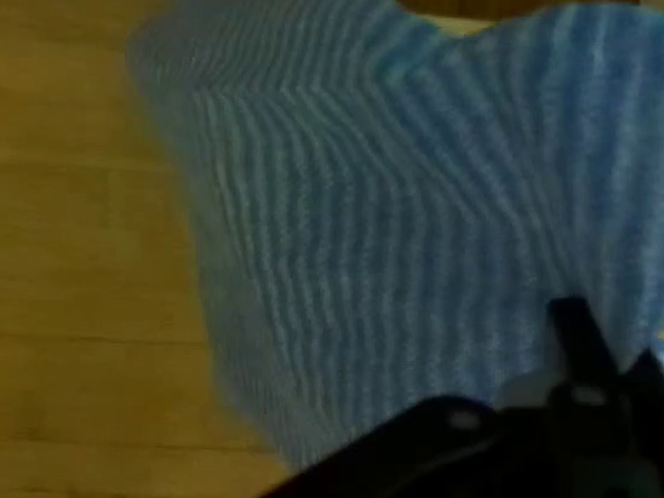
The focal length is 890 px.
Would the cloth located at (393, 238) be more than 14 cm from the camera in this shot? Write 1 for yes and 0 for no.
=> 1
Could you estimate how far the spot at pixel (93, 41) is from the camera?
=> 0.343 m
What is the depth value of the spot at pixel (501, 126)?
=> 0.163 m
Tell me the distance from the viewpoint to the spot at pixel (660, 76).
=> 0.151 m
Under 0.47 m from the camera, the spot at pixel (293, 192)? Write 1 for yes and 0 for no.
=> 1
